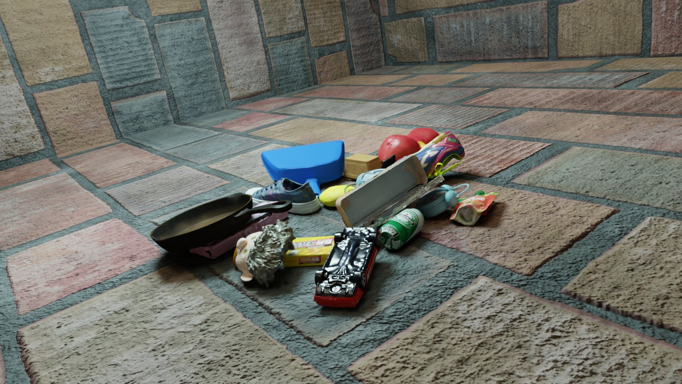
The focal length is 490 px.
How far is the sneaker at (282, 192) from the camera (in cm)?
123.5
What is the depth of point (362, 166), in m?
1.304
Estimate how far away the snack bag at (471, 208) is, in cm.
103.0
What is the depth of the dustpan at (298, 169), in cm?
133.0
